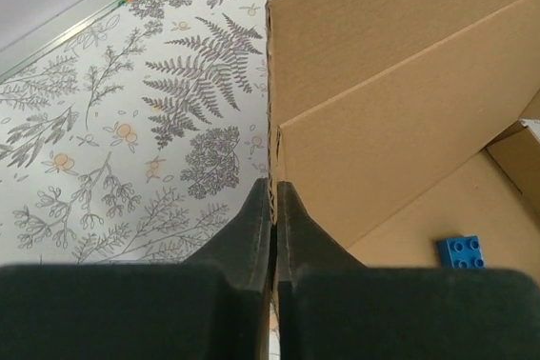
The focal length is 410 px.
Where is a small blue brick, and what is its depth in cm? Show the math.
Pixel: (458, 250)
Opposite edges: (439, 255), (480, 251)
Size in pixels = √((480 - 439)² + (255 - 251)²) = 41 px
True size ≈ 3.6 cm
Depth = focal length × true size / size in pixels = 410 × 3.6 / 41 = 36.0 cm
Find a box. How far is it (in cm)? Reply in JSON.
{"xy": [442, 43], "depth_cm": 17.1}
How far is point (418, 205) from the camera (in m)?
0.392
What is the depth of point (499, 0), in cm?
17.4
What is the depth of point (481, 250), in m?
0.383
